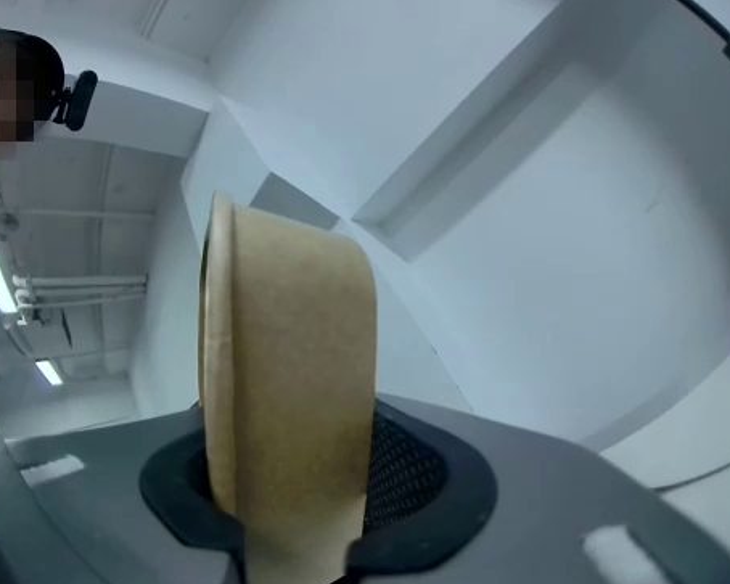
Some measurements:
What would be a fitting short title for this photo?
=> Gripper view in a white room
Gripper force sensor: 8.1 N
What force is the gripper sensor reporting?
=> 8.1 N
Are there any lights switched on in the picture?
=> Yes, there are bright lights on the left side.
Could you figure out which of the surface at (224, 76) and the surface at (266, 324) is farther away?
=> The surface at (224, 76)
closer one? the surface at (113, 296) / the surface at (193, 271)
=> The surface at (193, 271)
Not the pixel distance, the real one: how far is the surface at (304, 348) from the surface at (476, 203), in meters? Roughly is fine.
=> Approx. 0.58 m
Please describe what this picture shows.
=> A wide-angle view from a dark gripper shows a brown paper-like container tilted on its side between the jaws, with white walls and ceiling lights behind it.
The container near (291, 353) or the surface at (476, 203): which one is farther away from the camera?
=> The surface at (476, 203)
